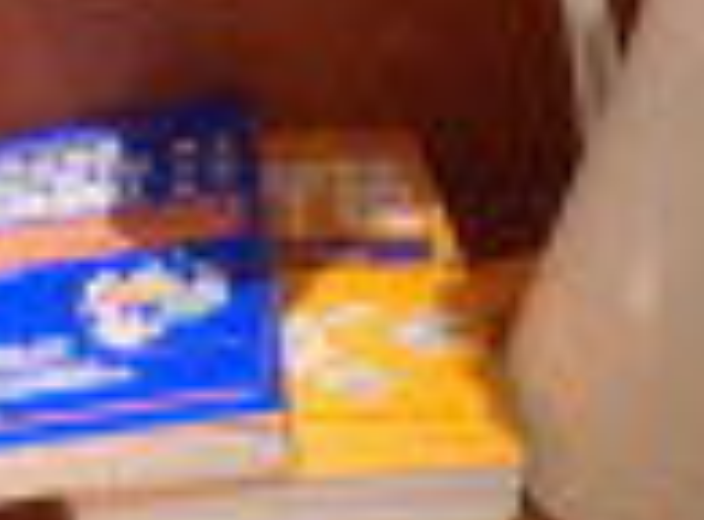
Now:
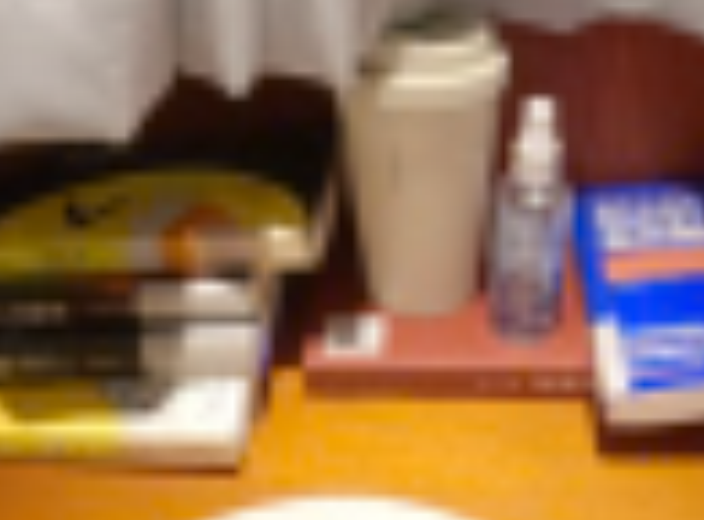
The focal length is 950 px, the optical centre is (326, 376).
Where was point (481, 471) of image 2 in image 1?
out of view
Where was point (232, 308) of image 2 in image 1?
out of view
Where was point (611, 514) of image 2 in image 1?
out of view
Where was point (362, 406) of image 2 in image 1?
out of view
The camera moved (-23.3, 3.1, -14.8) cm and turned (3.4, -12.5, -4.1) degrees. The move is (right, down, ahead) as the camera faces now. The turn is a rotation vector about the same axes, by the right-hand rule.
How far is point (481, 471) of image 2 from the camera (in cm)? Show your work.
In image 1: out of view, so can't triangulate
Depth ≈ 48.2 cm
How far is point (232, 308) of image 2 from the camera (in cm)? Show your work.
In image 1: out of view, so can't triangulate
Depth ≈ 49.6 cm
